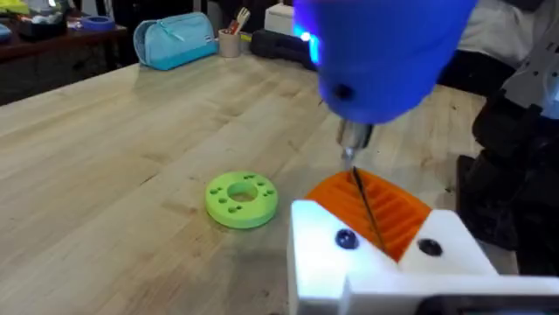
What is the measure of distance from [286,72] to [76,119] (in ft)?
1.62

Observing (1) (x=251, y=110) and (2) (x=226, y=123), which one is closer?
(2) (x=226, y=123)

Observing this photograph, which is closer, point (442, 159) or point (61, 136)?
point (61, 136)

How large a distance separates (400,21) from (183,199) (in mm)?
370

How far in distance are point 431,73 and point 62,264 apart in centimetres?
36.2

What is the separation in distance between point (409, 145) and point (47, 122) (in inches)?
24.42

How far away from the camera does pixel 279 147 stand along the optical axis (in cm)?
53.4

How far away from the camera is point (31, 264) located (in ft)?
1.01

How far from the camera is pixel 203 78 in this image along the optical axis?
28.68 inches

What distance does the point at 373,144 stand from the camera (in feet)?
1.90

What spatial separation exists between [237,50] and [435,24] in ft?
2.78

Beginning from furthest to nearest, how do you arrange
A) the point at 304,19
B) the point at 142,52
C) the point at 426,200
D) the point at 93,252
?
the point at 142,52
the point at 426,200
the point at 93,252
the point at 304,19

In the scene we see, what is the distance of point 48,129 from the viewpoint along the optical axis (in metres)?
0.49

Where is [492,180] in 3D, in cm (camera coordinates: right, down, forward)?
(28.6, 2.6, 42.3)

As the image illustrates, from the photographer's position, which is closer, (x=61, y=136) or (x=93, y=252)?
(x=93, y=252)

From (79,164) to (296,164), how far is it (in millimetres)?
308

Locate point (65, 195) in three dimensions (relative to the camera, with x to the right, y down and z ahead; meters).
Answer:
(-0.257, 0.042, 0.388)

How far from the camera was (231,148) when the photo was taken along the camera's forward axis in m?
0.51

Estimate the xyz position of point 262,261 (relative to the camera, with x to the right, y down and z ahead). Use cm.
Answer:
(-1.6, 10.9, 34.6)

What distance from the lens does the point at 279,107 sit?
0.66 m

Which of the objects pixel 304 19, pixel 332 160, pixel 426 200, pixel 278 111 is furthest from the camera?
pixel 278 111

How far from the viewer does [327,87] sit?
101 millimetres

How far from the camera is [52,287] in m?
0.29
